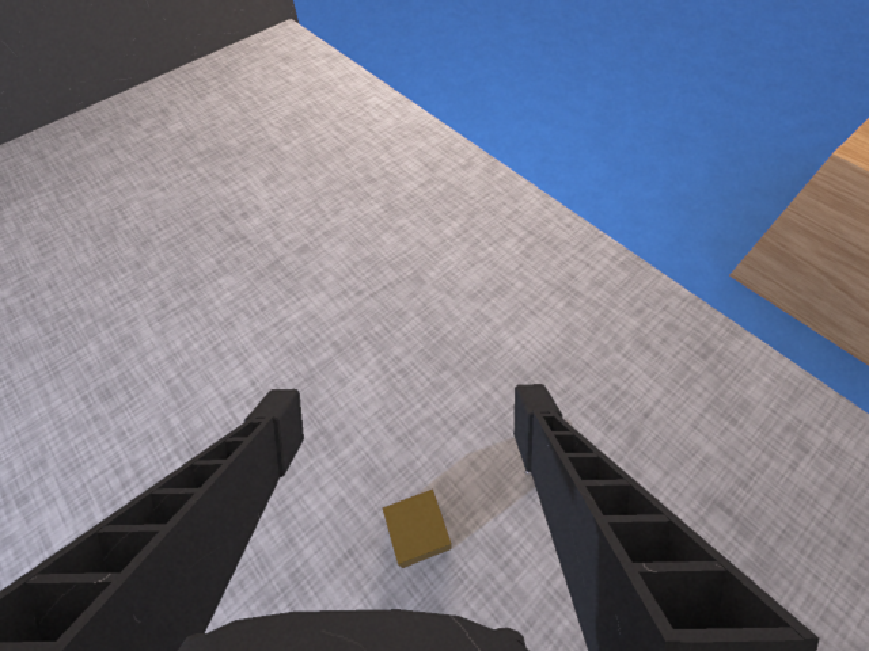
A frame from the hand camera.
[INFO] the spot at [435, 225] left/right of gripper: right
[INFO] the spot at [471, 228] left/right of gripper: right
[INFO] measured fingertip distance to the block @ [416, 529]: 0.191 metres
